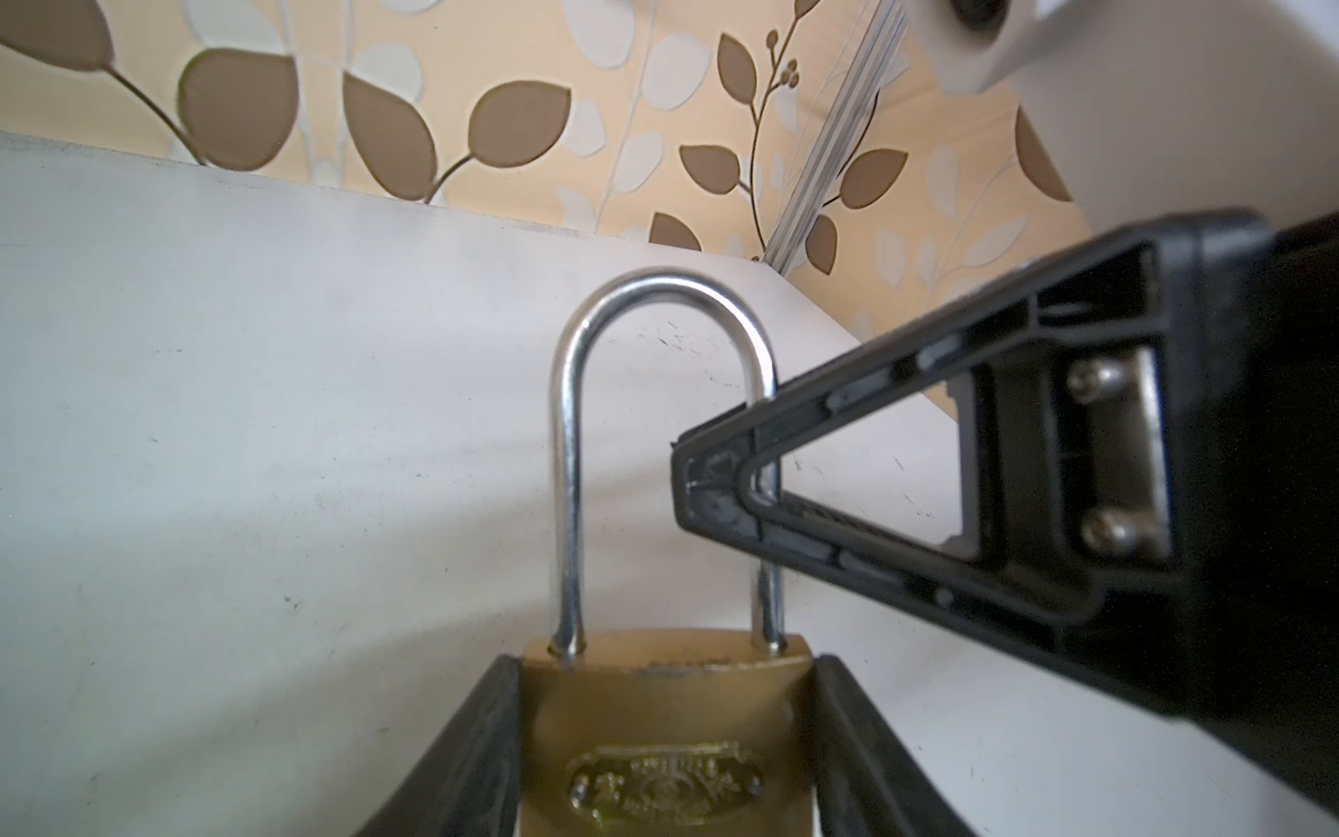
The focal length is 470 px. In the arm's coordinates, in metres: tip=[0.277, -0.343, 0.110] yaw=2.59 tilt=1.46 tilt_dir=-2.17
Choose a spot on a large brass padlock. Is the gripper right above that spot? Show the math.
Large brass padlock: at (652, 787)
Spot straight below the gripper: below the image
Error right in the image ≈ -0.005 m
Error up in the image ≈ -0.020 m, after correcting for the viewing angle (in raw pixels, the point is above the landing spot)
Image right, in the arm's axes = (cos(yaw), sin(yaw)) = (cos(2.59), sin(2.59)) = (-0.852, 0.524)
Image up, in the arm's axes = (-sin(yaw), cos(yaw)) = (-0.524, -0.852)
Move = error right * image right + error up * image up = -0.005 * (-0.852, 0.524) + (-0.020) * (-0.524, -0.852) = (0.015, 0.014) m
Goal = tip + move = (0.277, -0.343) + (0.015, 0.014) = (0.292, -0.329) m
Length of the move = sqrt(0.015^2 + 0.014^2) = 0.021 m
Lined up (within 0.02 m)? 0.021 >= 0.02, so no
